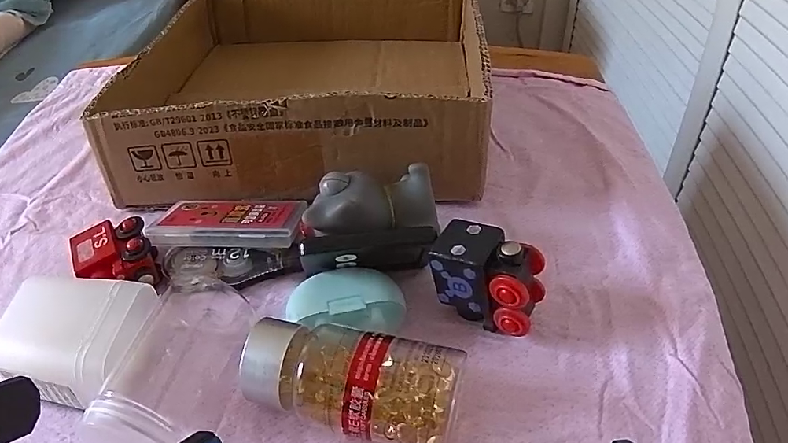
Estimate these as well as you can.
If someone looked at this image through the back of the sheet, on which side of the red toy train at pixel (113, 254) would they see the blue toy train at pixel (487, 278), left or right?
Left.
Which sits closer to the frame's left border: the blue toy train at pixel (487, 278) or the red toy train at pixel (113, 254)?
The red toy train.
